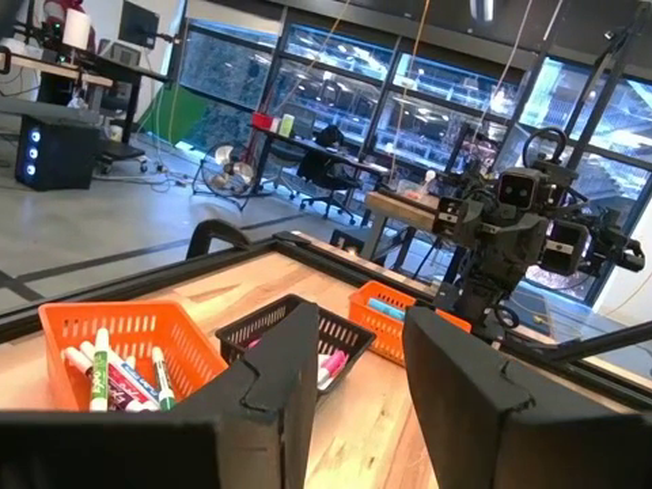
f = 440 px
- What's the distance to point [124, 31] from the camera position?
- Roughly 349.8 centimeters from the viewpoint.
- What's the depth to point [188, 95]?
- Point [188, 95] sits about 504.1 centimeters away.
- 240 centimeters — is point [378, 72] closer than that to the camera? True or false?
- False.
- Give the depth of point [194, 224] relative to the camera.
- Its depth is about 348.3 centimeters.
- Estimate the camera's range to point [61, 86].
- It's roughly 335.3 centimeters from the lens.
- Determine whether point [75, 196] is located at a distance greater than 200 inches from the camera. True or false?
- False.
